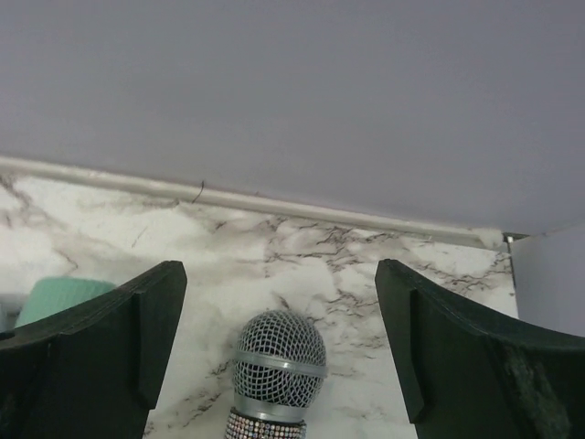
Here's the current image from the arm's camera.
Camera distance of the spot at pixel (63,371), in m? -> about 0.071 metres
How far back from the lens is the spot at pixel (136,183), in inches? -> about 8.9 inches
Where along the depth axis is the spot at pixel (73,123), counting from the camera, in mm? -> about 184 millimetres
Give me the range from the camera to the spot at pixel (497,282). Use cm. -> about 27.4 centimetres
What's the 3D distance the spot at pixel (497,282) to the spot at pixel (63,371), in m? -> about 0.288 metres
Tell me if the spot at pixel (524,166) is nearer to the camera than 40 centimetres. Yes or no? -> yes
